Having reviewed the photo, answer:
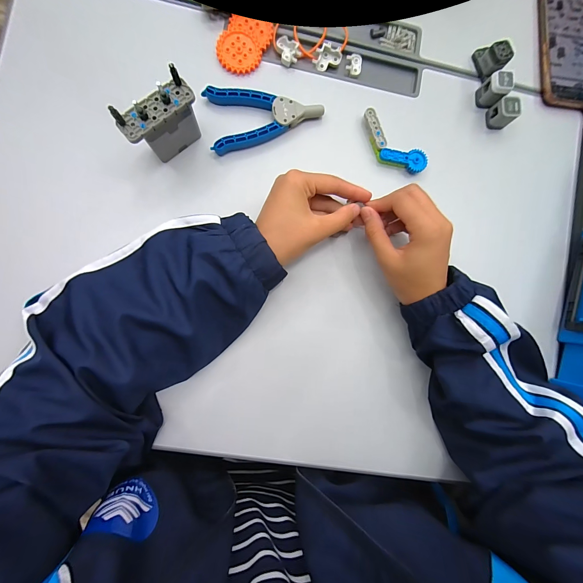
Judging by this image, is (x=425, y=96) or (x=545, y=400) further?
(x=425, y=96)

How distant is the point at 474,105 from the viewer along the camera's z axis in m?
0.346

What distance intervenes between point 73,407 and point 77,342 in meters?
0.051

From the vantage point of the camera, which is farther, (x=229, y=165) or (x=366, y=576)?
(x=229, y=165)

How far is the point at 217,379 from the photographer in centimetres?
30.1

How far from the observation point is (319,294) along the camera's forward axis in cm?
31.8

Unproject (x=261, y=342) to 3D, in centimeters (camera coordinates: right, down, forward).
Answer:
(-3.4, 5.8, 30.8)

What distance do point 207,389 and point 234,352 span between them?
48 mm

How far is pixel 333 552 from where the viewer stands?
20.0cm

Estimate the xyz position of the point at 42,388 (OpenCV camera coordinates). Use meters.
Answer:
(-0.193, 0.075, 0.213)

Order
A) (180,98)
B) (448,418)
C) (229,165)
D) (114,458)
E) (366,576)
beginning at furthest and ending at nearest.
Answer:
(229,165)
(448,418)
(180,98)
(114,458)
(366,576)

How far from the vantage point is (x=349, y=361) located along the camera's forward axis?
0.317m

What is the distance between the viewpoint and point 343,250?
32.1 centimetres

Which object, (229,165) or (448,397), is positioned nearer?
(448,397)

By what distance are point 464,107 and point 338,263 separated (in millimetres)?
260

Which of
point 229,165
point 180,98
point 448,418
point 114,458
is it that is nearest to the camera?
point 114,458

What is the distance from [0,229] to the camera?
322 millimetres

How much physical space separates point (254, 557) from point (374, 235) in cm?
29.2

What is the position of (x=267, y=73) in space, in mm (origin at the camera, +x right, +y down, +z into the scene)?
(-28, -252, 317)

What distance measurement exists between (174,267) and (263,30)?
0.299 m

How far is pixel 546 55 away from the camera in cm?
34.8

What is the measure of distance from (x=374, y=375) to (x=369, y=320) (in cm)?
6.3

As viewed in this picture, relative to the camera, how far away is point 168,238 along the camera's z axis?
25.7 centimetres
